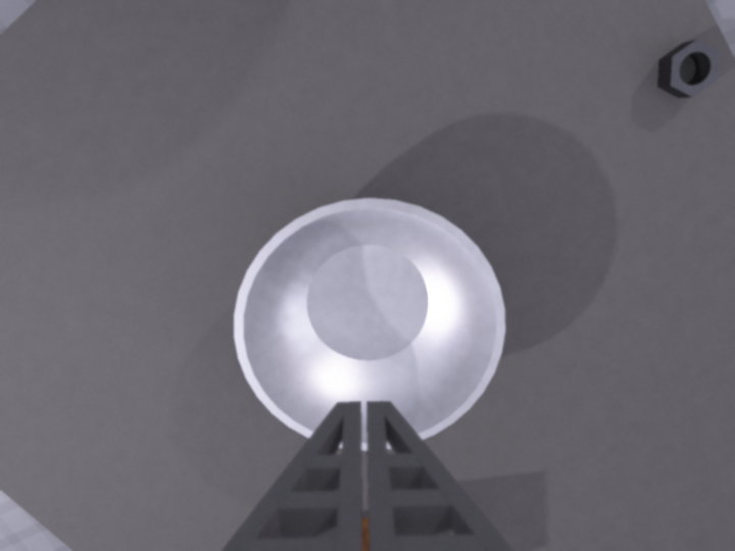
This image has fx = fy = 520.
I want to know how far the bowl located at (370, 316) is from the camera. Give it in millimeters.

~203 millimetres

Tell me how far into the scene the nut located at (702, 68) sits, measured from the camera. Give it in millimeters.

~179 millimetres

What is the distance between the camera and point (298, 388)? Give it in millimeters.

~194 millimetres

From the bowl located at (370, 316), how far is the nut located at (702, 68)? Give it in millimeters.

~147 millimetres

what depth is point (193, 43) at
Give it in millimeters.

~177 millimetres

